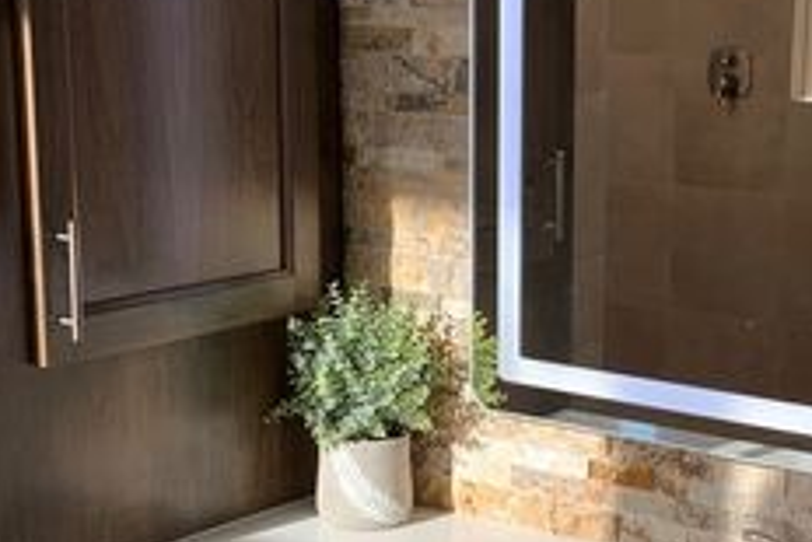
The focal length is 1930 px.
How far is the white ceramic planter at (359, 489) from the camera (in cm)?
244.1
